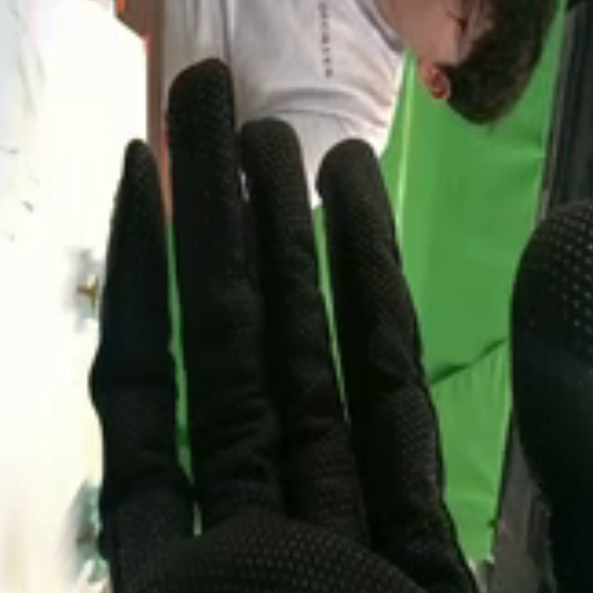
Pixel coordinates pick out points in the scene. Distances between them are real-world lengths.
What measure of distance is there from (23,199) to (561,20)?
1595mm

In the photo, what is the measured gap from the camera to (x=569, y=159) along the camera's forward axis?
2471 millimetres

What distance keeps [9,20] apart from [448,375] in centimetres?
155.0

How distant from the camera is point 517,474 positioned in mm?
2631

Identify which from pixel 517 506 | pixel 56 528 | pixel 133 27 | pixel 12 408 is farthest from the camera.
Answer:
pixel 517 506

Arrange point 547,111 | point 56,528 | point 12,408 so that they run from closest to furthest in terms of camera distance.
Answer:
point 12,408, point 56,528, point 547,111

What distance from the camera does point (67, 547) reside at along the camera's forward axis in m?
0.314

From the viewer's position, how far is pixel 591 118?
2343 millimetres

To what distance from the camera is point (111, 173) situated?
36.6cm

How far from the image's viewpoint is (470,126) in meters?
1.415

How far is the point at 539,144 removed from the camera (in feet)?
4.555

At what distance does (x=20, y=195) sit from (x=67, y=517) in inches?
5.85

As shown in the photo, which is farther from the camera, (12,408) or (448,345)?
(448,345)

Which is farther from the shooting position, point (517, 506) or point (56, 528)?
point (517, 506)

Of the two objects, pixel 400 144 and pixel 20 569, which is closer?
pixel 20 569

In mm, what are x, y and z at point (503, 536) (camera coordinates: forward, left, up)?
(2720, -1375, -898)

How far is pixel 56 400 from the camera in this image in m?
0.293

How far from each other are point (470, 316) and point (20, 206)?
1.503 meters

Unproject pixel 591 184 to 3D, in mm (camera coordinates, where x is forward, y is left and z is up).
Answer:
(2307, -1623, 345)

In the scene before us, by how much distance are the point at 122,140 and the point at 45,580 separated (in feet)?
0.724

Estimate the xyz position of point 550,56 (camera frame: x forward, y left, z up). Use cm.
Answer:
(137.3, -82.8, 43.8)

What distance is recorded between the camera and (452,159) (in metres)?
1.445

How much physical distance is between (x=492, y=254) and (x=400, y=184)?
34.5 cm
